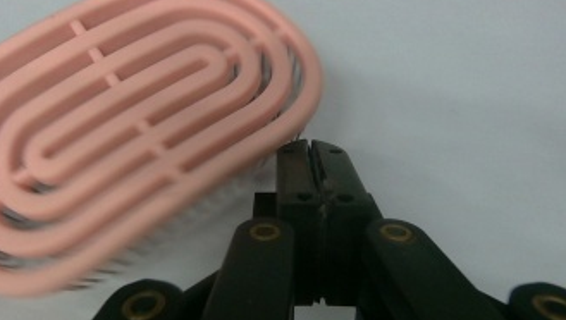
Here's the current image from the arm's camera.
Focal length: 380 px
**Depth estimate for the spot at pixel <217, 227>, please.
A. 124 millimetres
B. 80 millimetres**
A

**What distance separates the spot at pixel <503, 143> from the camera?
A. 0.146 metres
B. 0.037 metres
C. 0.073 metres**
A

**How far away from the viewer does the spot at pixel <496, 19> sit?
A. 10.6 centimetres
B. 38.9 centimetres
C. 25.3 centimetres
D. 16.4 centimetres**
D

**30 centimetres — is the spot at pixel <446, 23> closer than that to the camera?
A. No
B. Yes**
B

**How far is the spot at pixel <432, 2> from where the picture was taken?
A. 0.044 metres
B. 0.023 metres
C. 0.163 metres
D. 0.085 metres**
C

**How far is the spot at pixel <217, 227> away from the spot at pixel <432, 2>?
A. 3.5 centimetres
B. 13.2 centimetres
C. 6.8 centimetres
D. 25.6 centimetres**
B

